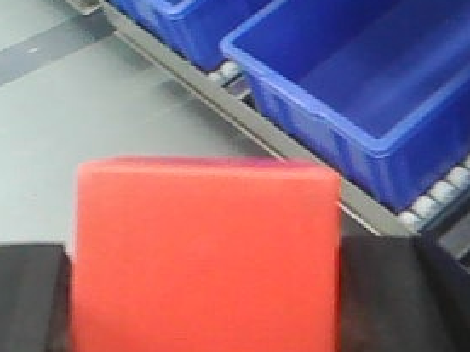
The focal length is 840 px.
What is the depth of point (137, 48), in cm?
165.1
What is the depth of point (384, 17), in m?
1.412
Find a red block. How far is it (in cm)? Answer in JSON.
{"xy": [206, 262], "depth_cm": 10.8}
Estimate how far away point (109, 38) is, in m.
1.931
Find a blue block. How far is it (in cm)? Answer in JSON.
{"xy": [402, 53], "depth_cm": 134.7}
